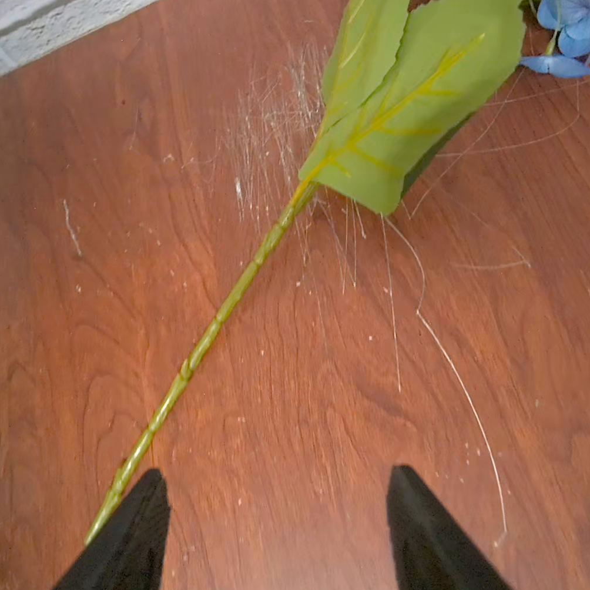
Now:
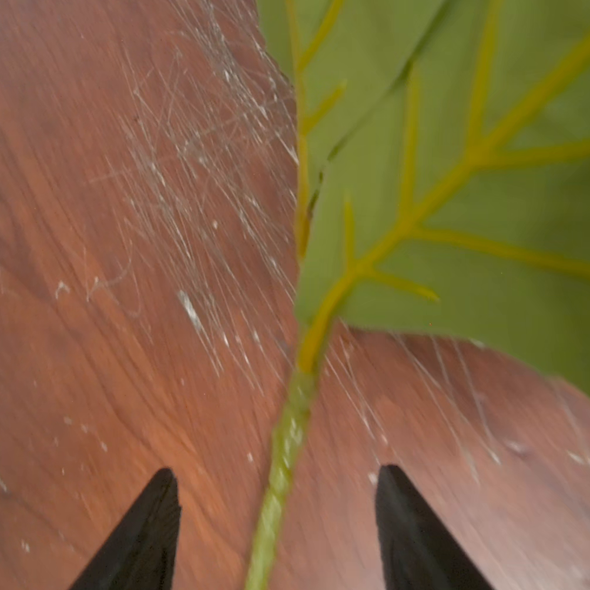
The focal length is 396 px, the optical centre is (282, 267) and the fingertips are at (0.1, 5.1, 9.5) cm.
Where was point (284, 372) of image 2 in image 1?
[274, 227]
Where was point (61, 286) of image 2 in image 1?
[169, 156]
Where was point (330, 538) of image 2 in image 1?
[267, 308]
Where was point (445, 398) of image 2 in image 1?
[343, 255]
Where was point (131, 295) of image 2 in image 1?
[209, 172]
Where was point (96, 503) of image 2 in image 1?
[139, 271]
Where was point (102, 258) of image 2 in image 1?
[200, 150]
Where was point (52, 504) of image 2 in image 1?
[109, 267]
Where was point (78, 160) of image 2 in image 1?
[207, 100]
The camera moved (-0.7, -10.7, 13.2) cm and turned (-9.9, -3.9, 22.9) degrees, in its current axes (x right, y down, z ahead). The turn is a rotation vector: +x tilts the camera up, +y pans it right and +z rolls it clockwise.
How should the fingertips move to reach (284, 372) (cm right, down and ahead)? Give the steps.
In image 1: (274, 227)
Lens distortion: small
Without the rotation = (274, 227) rotated by (9.9, 3.9, -22.9) degrees = (271, 159)
Parallax in y = 159 - 372 = -213 px
Pixels from centre = 159 - 267 = -108 px
Depth = (focal length × move down - pixels from centre × move ahead) / parallax = (396 × (-10.7) - (-108) × 13.2) / (-213) = (-4237.2 - (-1425.6)) / (-213) = -2811.6 / (-213) = 13.2 cm
Right of the camera ≈ 0.1 cm
Down from the camera ≈ 3.3 cm
From the fingertips = (right, down, depth) - fingertips = (0.1, 3.3, 13.2) - (0.1, 5.1, 9.5) = (0.0, -1.8, 3.7) cm
Between the fingers? no
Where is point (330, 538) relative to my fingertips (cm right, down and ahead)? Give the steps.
In image 1: (267, 308)
Lens distortion: small
Without the rotation = (267, 308) rotated by (9.9, 3.9, -22.9) degrees = (297, 238)
Parallax in y = 238 - 538 = -300 px
Pixels from centre = 238 - 267 = -29 px
Depth = (focal length × move down - pixels from centre × move ahead) / parallax = (396 × (-10.7) - (-29) × 13.2) / (-300) = (-4237.2 - (-382.8)) / (-300) = -3854.4 / (-300) = 12.8 cm
Right of the camera ≈ 1.6 cm
Down from the camera ≈ 8.2 cm
From the fingertips = (right, down, depth) - fingertips = (1.6, 8.2, 12.8) - (0.1, 5.1, 9.5) = (1.5, 3.1, 3.3) cm
Between the fingers? no
